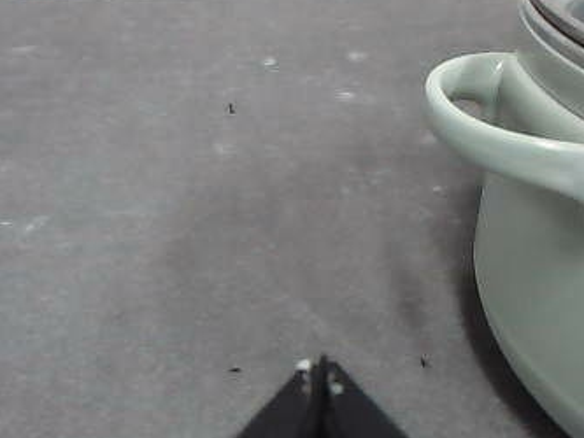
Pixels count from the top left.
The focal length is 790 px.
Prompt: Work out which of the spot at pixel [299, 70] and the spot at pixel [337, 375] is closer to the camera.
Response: spot at pixel [337, 375]

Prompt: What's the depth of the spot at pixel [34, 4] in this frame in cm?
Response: 71.7

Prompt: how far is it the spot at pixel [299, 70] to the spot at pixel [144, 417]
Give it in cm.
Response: 33.3

